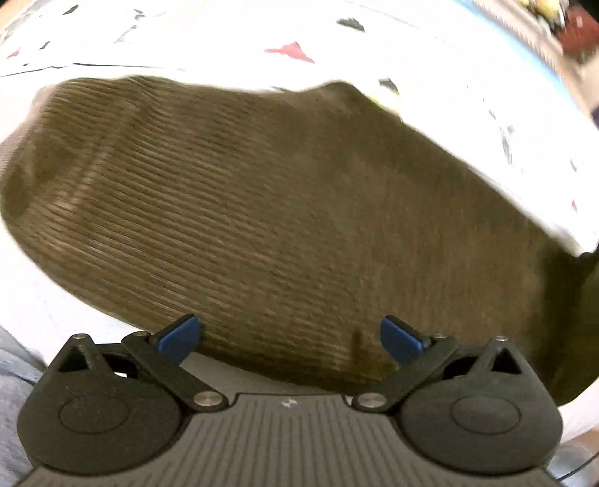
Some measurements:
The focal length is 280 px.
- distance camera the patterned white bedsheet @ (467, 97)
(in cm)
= 34.2
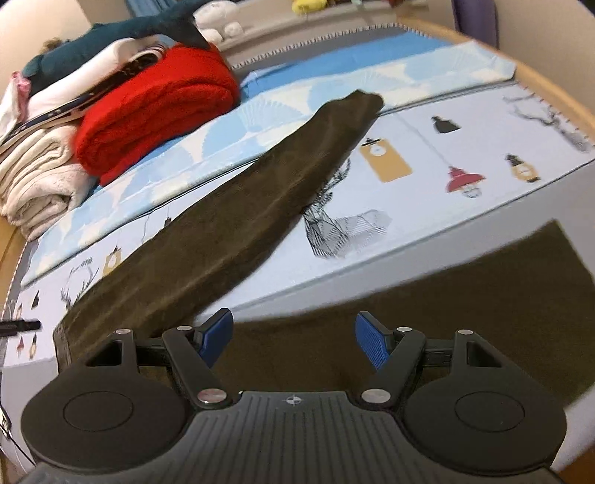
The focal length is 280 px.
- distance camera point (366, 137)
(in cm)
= 51.2
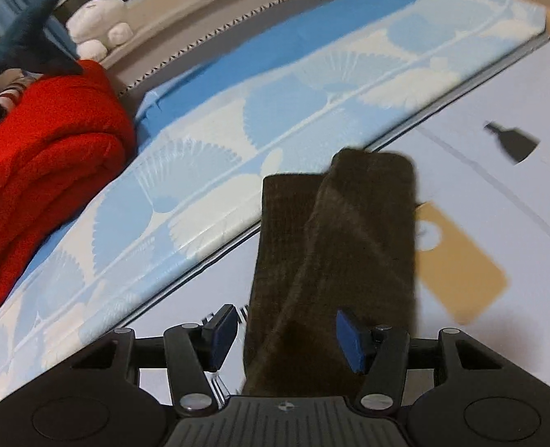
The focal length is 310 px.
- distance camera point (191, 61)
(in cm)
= 73.6
